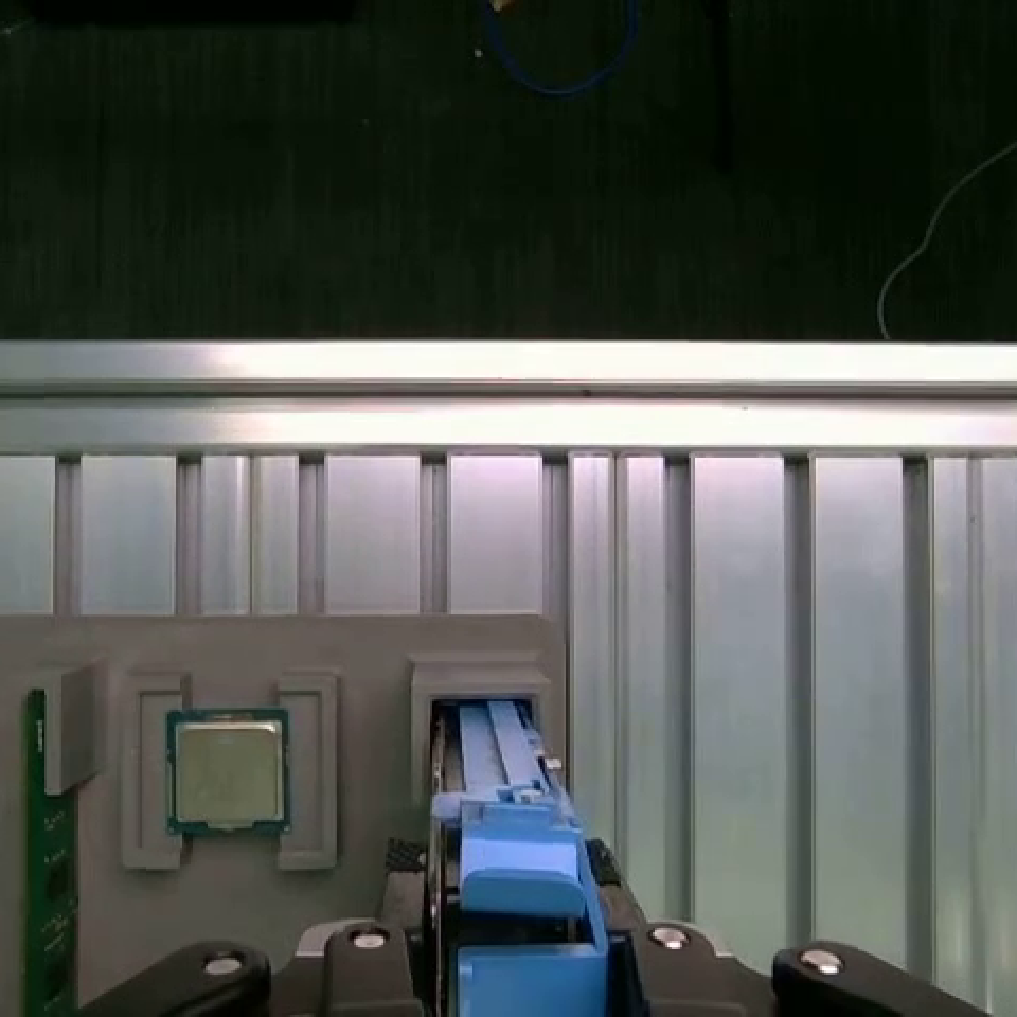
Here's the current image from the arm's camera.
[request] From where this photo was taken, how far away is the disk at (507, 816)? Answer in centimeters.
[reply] Roughly 12.9 cm.
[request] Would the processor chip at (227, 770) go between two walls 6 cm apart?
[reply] yes
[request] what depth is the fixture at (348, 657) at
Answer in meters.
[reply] Depth: 0.262 m.
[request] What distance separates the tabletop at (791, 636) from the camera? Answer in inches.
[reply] 10.8 in from the camera.
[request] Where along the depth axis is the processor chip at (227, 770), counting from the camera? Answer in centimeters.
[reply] I'd estimate 25.0 cm.
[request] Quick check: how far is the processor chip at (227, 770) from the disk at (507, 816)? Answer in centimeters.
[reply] My estimate is 14.5 cm.
